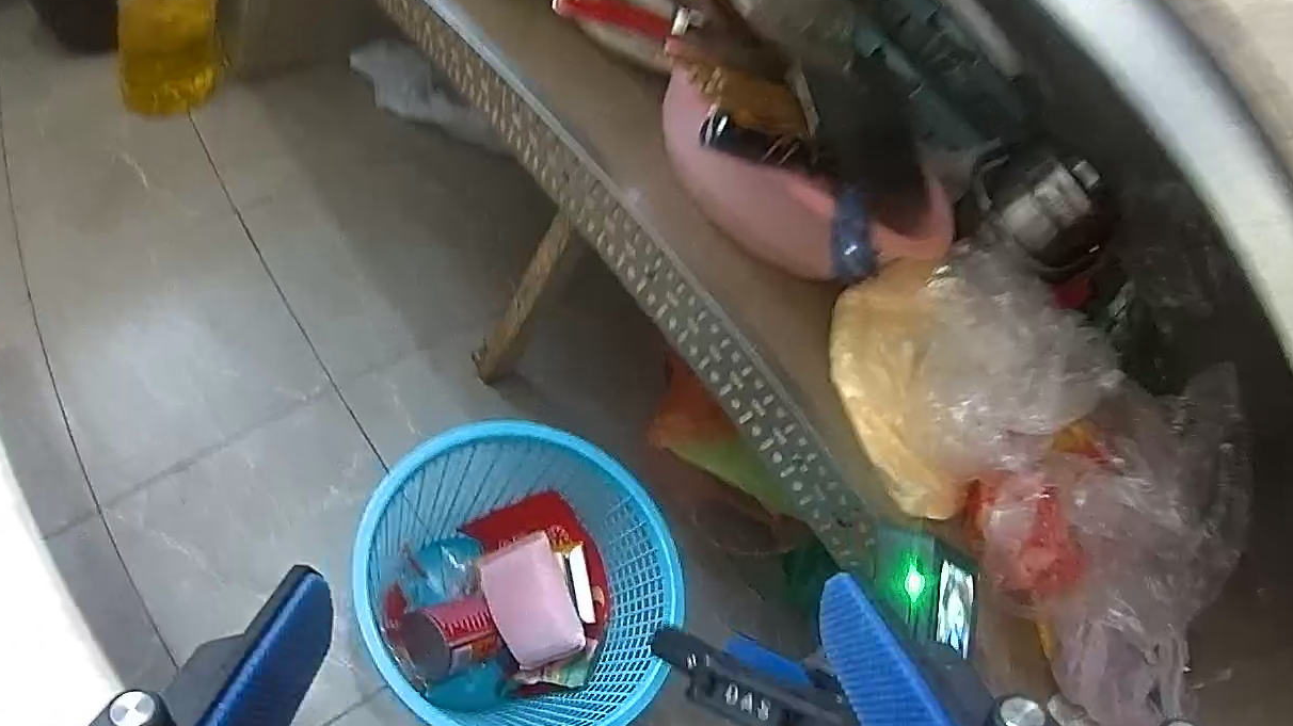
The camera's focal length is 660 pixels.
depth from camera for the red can Looks like 559 millimetres.
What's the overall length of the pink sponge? I'd say 113 millimetres.
